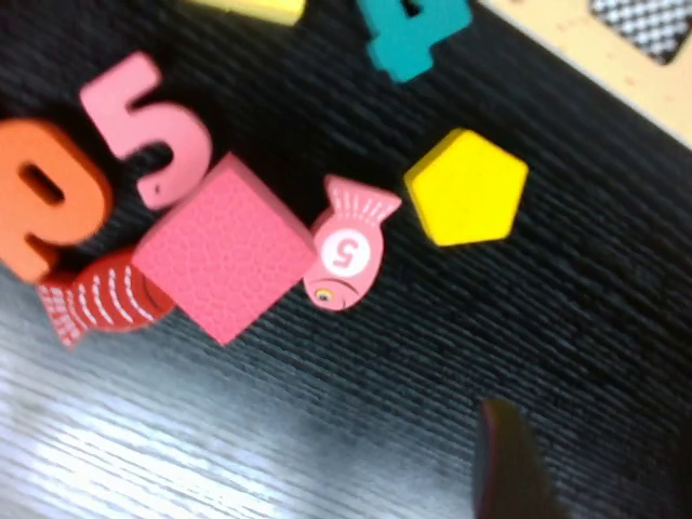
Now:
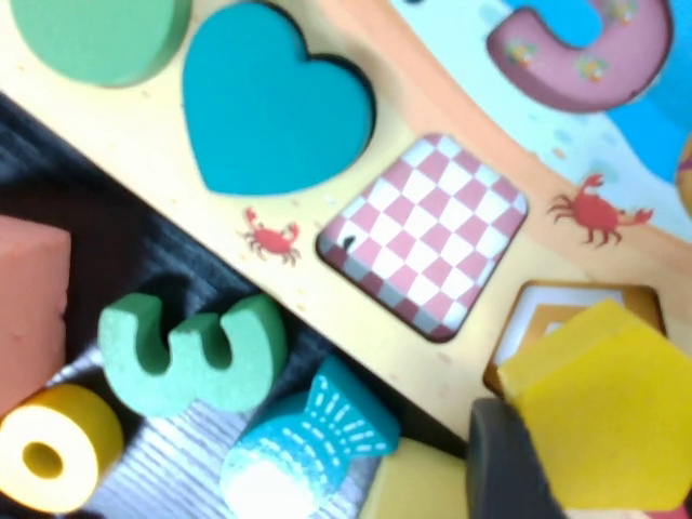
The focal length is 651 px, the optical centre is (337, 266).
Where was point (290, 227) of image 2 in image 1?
out of view
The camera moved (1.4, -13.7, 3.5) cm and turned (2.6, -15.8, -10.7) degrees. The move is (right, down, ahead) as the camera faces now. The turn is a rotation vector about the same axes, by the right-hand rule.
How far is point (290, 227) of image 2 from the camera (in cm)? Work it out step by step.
In image 1: out of view, so can't triangulate
Estimated depth ~ 9.9 cm
